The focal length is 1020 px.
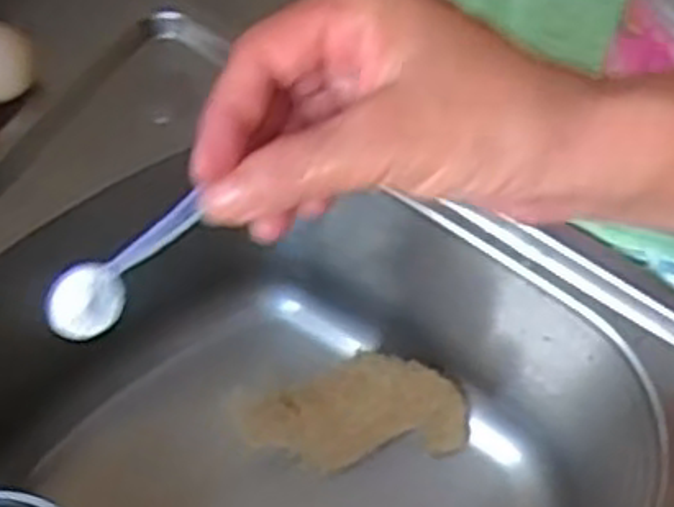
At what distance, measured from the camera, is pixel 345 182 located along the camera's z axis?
31.2 cm

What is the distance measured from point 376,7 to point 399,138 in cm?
4.1

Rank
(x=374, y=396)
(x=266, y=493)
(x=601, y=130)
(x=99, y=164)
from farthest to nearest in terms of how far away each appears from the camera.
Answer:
1. (x=266, y=493)
2. (x=374, y=396)
3. (x=99, y=164)
4. (x=601, y=130)

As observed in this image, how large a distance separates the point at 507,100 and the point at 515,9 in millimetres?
298

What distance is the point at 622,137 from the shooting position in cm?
30.2

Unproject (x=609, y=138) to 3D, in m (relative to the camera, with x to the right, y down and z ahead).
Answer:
(0.079, -0.033, 0.302)

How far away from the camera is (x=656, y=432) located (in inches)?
19.59

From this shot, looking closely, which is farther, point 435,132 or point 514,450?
point 514,450

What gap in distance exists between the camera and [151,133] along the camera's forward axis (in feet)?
1.811

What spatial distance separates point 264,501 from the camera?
0.699 m

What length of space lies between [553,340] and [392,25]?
0.925 feet

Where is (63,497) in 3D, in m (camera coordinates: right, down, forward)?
(-0.179, 0.160, 0.656)

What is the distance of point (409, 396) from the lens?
0.634m

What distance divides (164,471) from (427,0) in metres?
0.452

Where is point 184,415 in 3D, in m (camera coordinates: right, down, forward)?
(-0.103, 0.110, 0.685)

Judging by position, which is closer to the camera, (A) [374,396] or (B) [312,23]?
(B) [312,23]

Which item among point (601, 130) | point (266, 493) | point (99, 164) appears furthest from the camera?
point (266, 493)

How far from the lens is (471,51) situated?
12.20 inches

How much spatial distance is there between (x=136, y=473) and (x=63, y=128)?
0.804ft

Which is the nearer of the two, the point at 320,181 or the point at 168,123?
the point at 320,181

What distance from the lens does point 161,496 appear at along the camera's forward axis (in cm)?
67.7

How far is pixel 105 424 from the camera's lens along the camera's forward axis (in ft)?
2.202

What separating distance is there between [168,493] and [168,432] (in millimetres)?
41
